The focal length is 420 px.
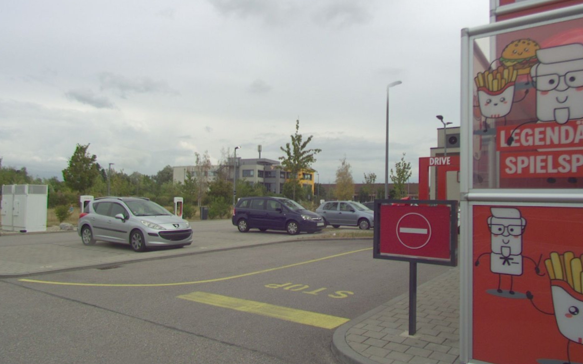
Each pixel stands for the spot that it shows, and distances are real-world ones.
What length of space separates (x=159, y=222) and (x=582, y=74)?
35.1ft

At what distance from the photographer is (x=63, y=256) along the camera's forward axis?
11.0 m

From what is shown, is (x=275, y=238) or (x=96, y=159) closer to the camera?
(x=275, y=238)

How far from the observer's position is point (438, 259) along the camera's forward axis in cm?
1026

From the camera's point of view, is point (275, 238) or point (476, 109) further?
point (275, 238)

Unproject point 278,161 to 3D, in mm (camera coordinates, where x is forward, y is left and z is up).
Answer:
(21537, 669, 1049)

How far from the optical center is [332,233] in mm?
19410

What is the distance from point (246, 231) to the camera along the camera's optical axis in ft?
61.6

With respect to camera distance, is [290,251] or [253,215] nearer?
[290,251]

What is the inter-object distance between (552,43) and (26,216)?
22079 mm

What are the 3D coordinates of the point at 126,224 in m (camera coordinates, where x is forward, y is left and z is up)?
(11.69, 4.72, -1.19)

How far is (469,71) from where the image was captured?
10.2 feet

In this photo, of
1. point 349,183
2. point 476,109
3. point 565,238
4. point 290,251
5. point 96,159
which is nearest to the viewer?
point 565,238

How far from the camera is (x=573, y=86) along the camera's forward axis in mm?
2785

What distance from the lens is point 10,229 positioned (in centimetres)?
2020

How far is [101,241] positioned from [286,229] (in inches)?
302

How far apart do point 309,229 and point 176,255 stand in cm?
761

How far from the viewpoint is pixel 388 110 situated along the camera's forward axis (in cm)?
1660

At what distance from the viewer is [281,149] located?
21.5 meters

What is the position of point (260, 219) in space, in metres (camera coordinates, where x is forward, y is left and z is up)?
(18.36, 1.38, -1.62)

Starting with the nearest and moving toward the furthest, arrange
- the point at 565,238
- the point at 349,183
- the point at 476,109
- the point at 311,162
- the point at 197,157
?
the point at 565,238 < the point at 476,109 < the point at 311,162 < the point at 197,157 < the point at 349,183

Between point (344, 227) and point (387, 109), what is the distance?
676cm

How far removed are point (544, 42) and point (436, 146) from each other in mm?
45925
